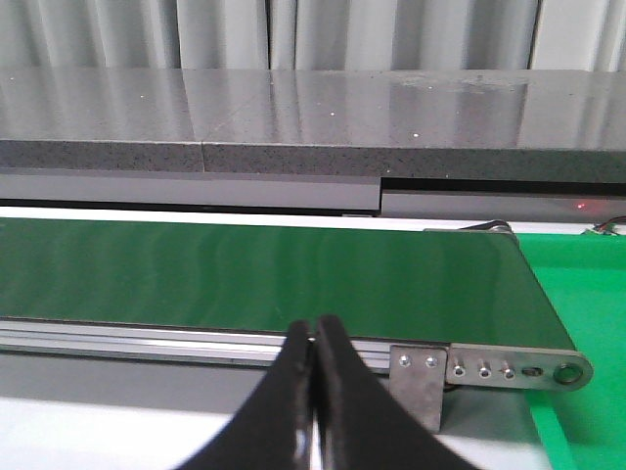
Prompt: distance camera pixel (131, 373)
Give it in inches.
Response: 14.6 inches.

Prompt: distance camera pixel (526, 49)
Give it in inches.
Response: 42.6 inches.

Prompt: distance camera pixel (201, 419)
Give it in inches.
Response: 13.0 inches.

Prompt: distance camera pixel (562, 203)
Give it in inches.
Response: 23.0 inches.

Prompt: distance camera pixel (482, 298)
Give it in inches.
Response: 13.0 inches.

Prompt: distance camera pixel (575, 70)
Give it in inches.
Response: 42.1 inches.

